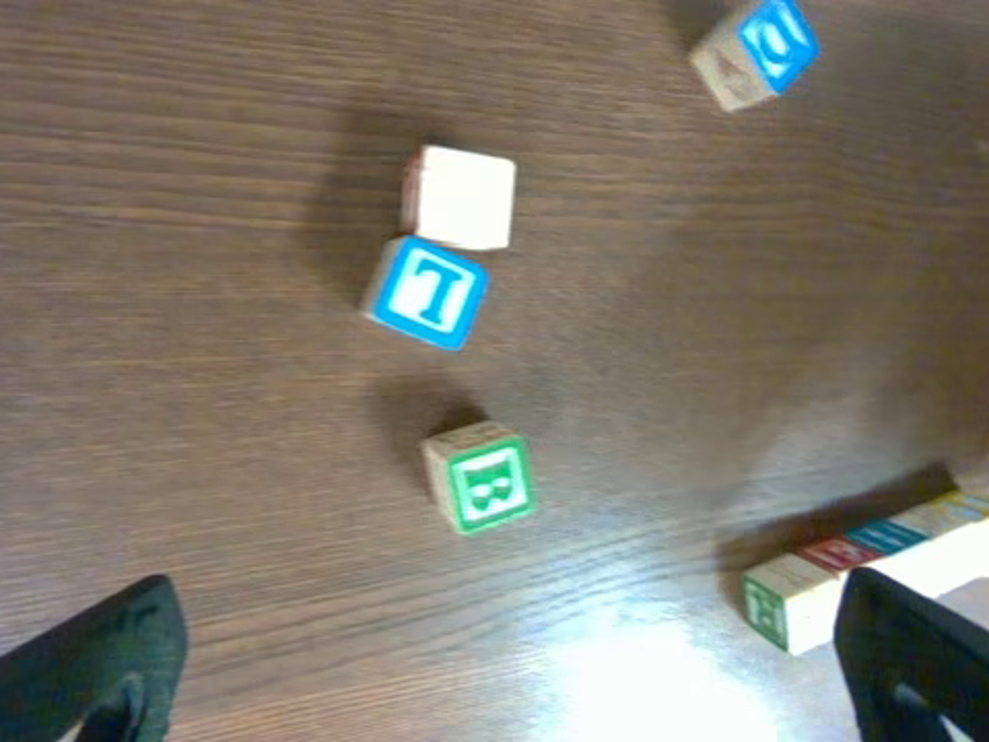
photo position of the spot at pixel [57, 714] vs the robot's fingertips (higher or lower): lower
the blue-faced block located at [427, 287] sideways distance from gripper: 0.03 m left
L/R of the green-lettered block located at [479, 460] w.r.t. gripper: left
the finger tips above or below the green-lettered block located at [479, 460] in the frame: below
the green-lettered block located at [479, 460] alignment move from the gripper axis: 0.01 m left, 0.06 m down
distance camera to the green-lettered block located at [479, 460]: 0.24 m
